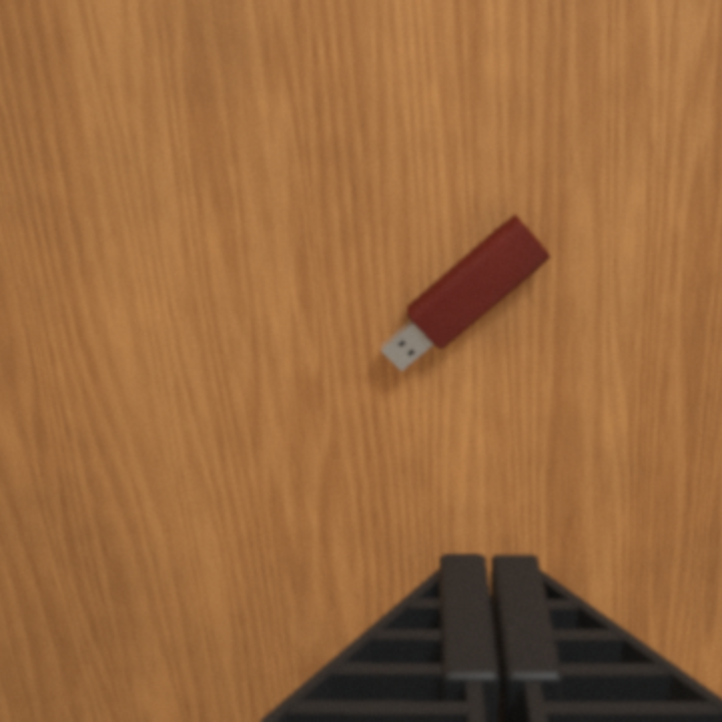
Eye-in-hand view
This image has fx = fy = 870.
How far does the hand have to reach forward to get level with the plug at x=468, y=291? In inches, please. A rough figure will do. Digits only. 4
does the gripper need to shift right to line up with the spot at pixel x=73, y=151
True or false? false
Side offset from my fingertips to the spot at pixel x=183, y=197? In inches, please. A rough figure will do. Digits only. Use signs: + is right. -3
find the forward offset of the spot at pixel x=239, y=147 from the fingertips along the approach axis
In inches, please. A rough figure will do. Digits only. 5
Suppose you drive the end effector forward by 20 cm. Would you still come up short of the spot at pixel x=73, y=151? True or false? false
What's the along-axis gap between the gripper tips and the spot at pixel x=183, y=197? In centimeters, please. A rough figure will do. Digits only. 12
